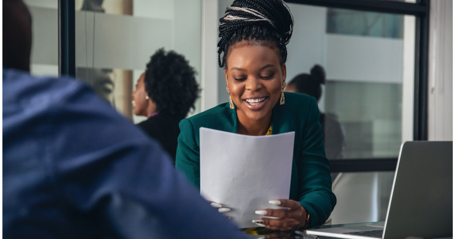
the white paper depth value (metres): 1.19
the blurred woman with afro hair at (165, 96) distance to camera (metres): 1.98
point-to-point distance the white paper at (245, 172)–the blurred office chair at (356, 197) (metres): 1.35
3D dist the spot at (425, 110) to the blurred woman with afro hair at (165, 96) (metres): 1.29
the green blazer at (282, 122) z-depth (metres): 1.40
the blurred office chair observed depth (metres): 2.40
